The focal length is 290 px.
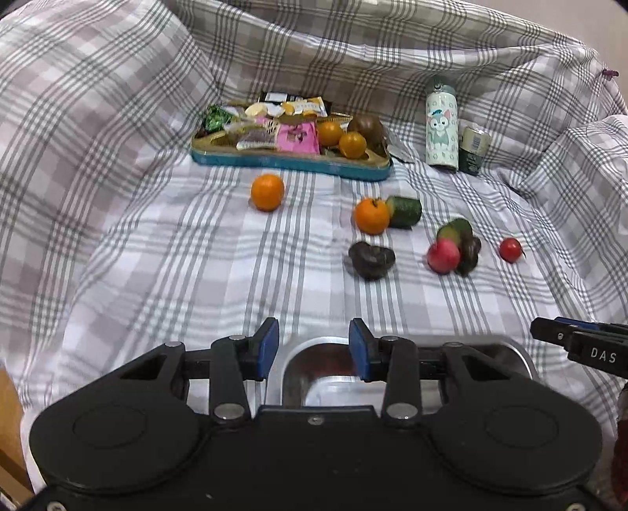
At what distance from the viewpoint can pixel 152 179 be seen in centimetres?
33.5

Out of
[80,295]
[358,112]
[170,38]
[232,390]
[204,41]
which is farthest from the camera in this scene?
[358,112]

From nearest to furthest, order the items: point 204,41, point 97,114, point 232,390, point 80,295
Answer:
1. point 232,390
2. point 80,295
3. point 97,114
4. point 204,41

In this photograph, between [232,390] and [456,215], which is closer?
[232,390]

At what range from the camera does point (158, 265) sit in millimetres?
251

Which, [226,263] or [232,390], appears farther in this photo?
[226,263]

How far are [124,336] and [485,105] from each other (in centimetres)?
67.3

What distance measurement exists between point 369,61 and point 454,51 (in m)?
0.176

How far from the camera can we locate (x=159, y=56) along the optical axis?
331 mm

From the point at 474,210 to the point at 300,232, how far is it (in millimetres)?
290

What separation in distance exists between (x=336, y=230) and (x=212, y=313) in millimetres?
162

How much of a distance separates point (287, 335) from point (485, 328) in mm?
199

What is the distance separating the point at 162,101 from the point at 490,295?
0.518 m

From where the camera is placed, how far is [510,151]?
19.05 inches

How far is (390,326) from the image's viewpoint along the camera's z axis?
246 millimetres

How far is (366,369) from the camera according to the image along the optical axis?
99 millimetres

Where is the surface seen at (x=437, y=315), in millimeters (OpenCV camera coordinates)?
(117, 57, 263)

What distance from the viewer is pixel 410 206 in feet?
1.081

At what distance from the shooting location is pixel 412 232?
0.345 metres

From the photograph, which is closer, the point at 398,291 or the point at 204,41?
the point at 398,291

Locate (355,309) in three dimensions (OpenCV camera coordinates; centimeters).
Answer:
(3.4, 4.8, 25.5)

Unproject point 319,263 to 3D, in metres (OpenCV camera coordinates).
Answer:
(0.003, 0.008, 0.285)

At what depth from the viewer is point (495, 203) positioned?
0.441m
